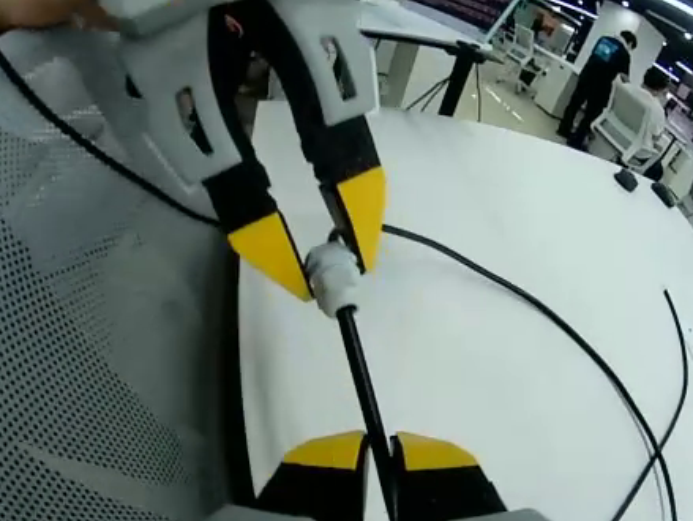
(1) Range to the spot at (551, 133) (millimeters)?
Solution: 2979mm.
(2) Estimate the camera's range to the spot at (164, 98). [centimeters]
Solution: 9.0cm.
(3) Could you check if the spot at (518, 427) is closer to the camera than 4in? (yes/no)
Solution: No.
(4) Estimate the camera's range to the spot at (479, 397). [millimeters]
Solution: 214mm.
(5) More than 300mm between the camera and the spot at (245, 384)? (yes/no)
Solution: No.
